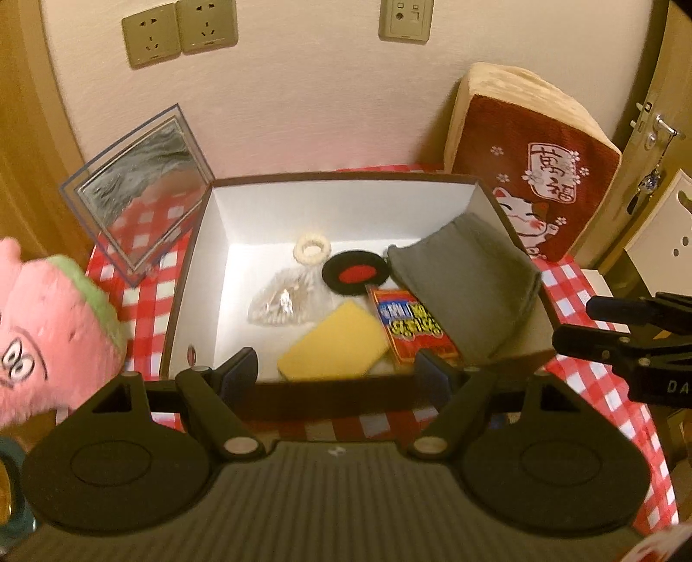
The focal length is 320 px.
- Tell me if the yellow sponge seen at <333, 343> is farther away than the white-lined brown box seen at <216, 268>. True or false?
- False.
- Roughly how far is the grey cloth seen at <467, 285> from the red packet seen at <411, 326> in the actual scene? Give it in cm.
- Straight line: 8.5 centimeters.
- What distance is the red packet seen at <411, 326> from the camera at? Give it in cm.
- Somewhere near 34.1 centimeters.
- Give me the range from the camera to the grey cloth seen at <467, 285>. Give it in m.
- The camera is 0.354 meters from the grey cloth seen at <467, 285>.
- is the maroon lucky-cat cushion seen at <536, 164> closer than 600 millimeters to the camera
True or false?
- True.
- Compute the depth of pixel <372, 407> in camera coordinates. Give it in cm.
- Approximately 27.6 centimeters.
